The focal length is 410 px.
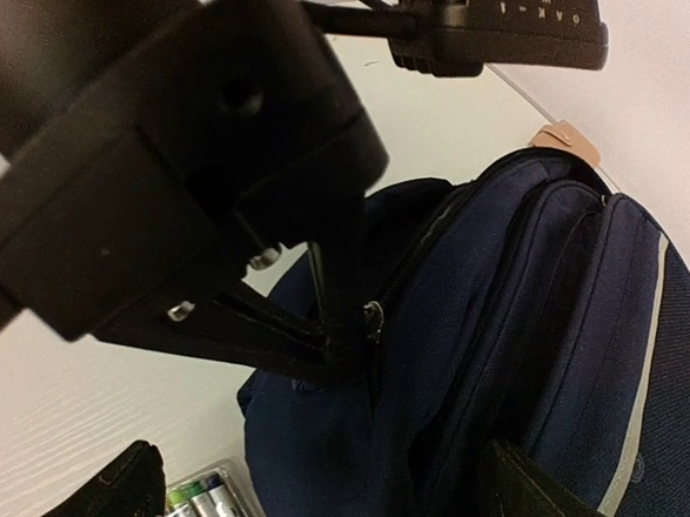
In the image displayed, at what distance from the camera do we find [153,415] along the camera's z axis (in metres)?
0.216

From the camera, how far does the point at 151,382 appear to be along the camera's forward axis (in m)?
0.225

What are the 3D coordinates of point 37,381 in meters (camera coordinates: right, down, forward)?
(-0.200, 0.080, 0.203)

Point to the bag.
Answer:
(524,331)

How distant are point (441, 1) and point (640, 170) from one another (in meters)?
0.546

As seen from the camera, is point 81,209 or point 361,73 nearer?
point 81,209

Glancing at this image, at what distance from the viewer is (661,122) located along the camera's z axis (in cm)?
39.1

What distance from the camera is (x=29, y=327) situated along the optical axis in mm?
218

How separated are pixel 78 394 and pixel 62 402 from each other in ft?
0.041

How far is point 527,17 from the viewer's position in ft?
0.216

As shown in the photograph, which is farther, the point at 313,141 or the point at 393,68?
the point at 393,68

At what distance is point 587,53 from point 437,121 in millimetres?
362

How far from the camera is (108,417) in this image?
207mm

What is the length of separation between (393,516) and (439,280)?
0.077m

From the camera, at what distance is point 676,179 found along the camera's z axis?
40.5cm

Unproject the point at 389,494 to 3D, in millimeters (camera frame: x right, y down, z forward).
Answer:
(14, 70, 106)

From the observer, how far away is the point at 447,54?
0.071 metres

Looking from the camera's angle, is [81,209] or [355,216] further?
[355,216]
